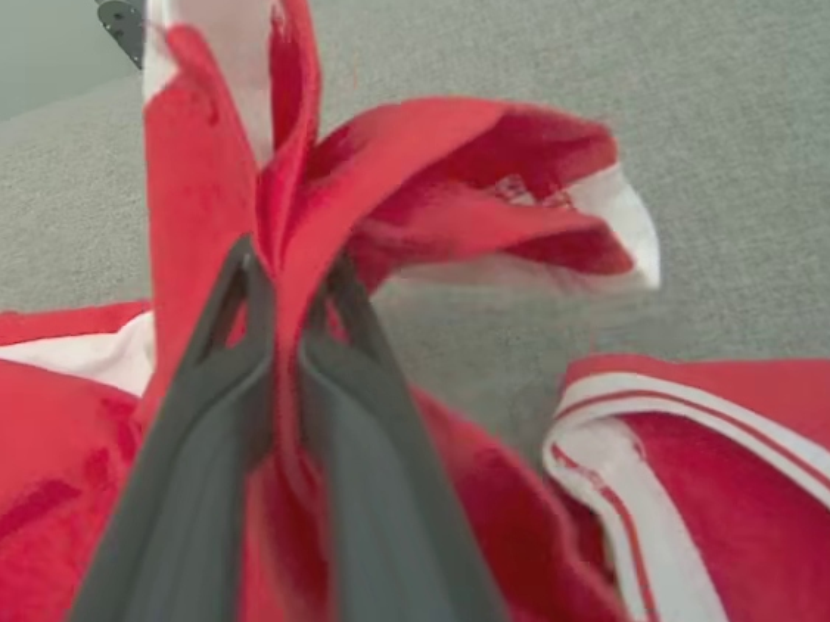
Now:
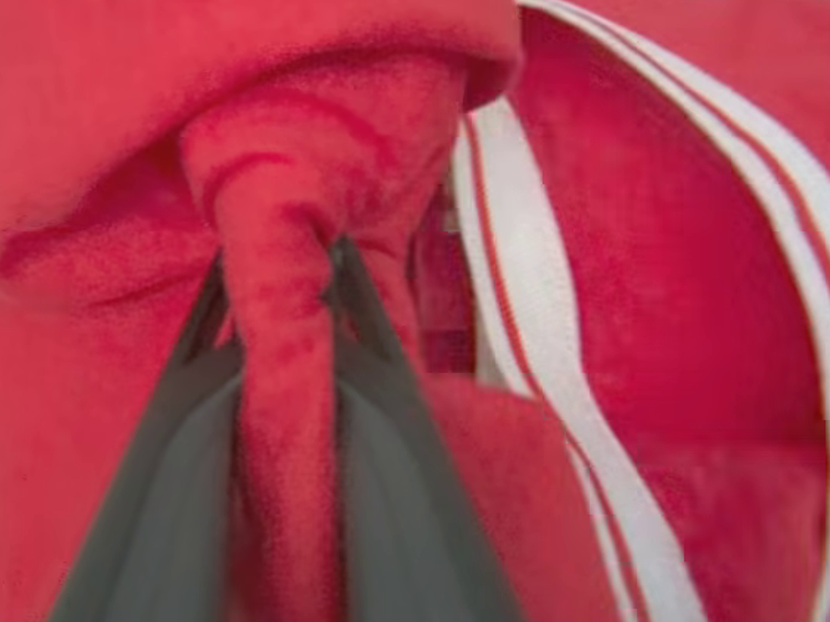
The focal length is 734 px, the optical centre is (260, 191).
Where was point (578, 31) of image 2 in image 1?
[690, 409]
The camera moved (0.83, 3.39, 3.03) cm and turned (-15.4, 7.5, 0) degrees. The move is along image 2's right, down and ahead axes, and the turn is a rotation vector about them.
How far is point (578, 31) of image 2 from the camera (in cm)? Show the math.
Same point in image 1: (690, 409)
Lens distortion: small
With the camera's turn undone = (690, 409) rotated by (15.4, -7.5, 0) degrees = (555, 198)
Disparity in y = 198 − 31 = 167 px
Pixels from centre = 198 − 191 = 7 px
Depth = (focal length × move down − pixels from centre × move ahead) ÷ disparity = (734 × 3.39 − 7 × 3.03) ÷ 167 = (2488.26 − 21.21) ÷ 167 = 2467.05 ÷ 167 = 14.8 cm
